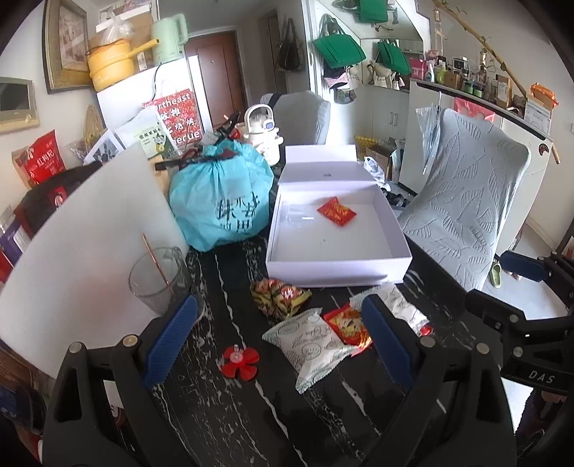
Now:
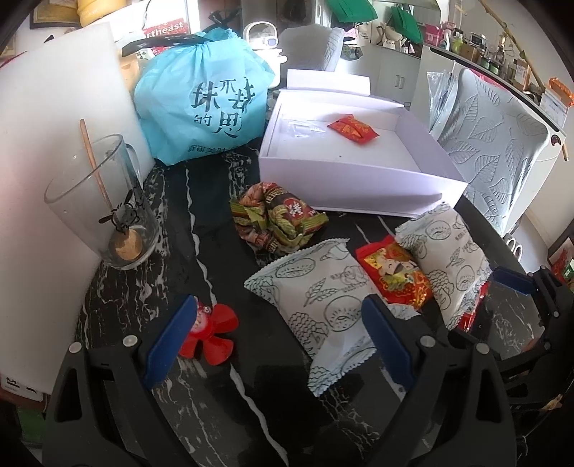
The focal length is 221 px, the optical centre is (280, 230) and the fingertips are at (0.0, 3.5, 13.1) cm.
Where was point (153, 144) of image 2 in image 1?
[187, 235]
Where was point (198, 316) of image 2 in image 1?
[238, 354]
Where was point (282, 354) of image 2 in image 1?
[283, 373]
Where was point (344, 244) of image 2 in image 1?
[318, 312]
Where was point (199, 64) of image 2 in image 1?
[217, 183]
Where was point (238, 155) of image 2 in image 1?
[252, 243]
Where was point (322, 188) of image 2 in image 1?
[306, 276]
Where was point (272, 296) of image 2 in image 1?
[277, 343]
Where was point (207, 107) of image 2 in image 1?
[228, 218]
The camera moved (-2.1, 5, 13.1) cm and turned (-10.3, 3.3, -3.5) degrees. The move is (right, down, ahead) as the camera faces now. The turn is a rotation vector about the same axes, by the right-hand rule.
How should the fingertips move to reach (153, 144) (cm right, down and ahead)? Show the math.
Same point in image 1: (187, 235)
Lens distortion: too large to triangulate
Depth: about 25.6 cm
Right of the camera: about -17.9 cm
Down from the camera: about -12.1 cm
From the fingertips = (right, down, depth) - fingertips = (-17.9, -12.1, 25.6) - (0.0, 3.5, 13.1) = (-17.9, -15.6, 12.5) cm
Between the fingers? no
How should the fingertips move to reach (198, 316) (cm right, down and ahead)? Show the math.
Same point in image 1: (238, 354)
Lens distortion: too large to triangulate
Depth: about 13.1 cm
Right of the camera: about -5.4 cm
Down from the camera: about 5.7 cm
From the fingertips = (right, down, depth) - fingertips = (-5.4, 5.7, 13.1) - (0.0, 3.5, 13.1) = (-5.4, 2.2, 0.0) cm
Between the fingers? no
